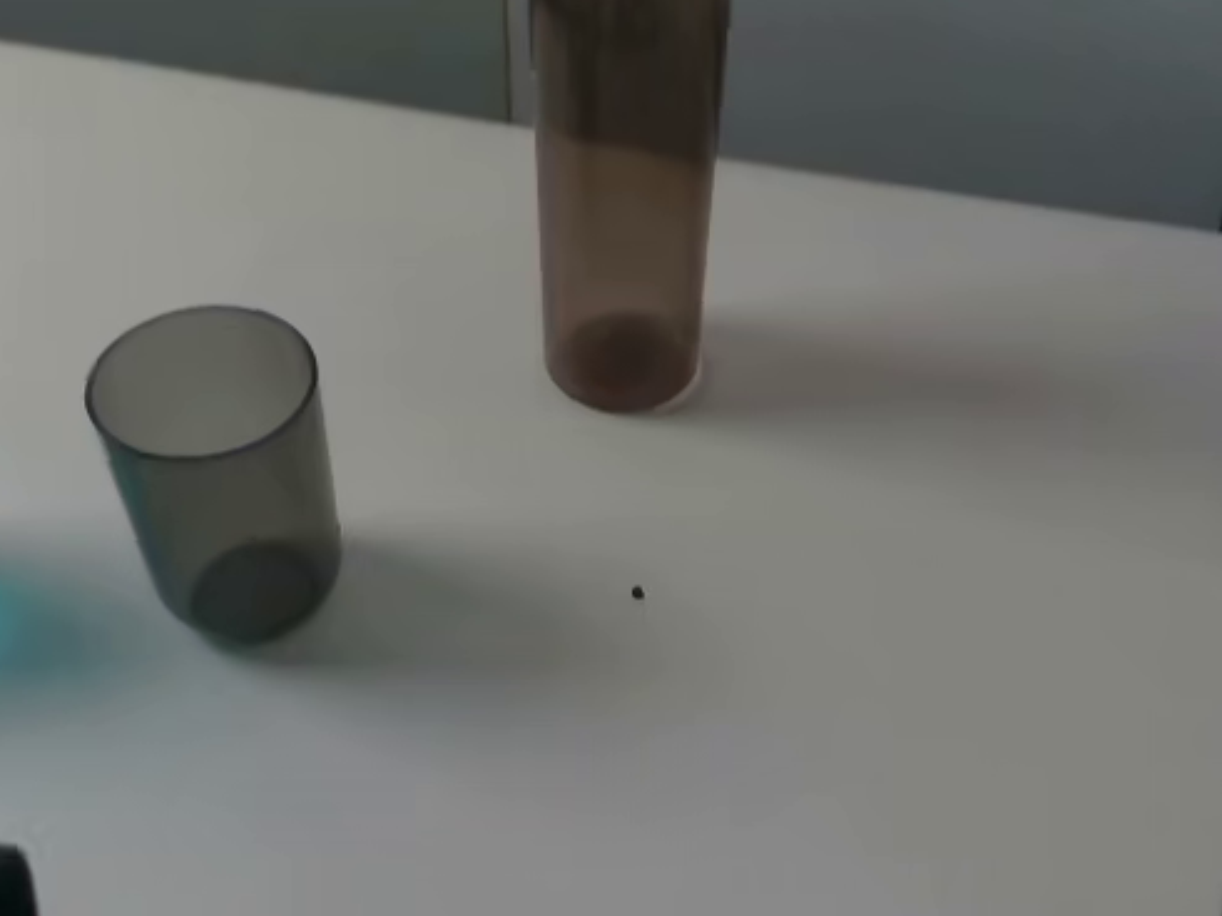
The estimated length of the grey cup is 3.9 inches.
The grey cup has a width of 2.2 inches.
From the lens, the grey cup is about 15.6 inches away.
